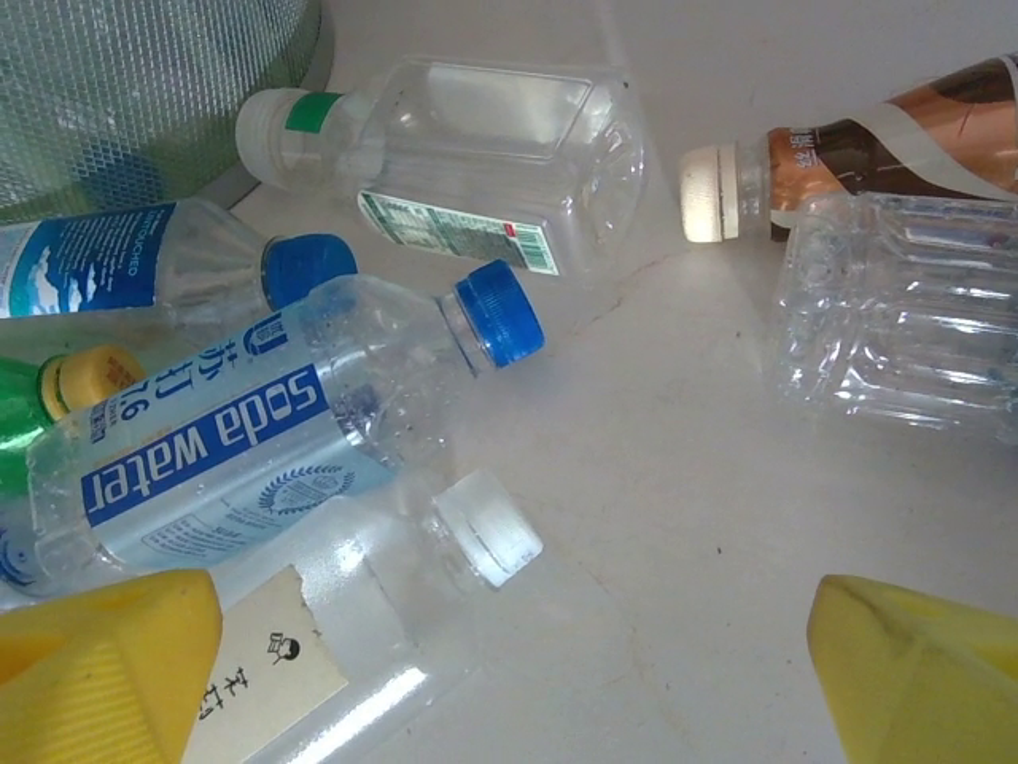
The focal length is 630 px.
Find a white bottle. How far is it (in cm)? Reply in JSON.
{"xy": [471, 159], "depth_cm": 19.7}
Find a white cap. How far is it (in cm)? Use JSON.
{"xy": [493, 532], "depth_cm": 16.4}
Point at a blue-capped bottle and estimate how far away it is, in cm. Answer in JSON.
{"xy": [298, 413], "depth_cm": 17.4}
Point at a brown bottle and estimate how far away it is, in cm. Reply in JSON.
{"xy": [942, 139], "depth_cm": 17.4}
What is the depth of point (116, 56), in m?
0.215
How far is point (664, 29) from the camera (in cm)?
27.4
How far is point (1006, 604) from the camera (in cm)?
17.1
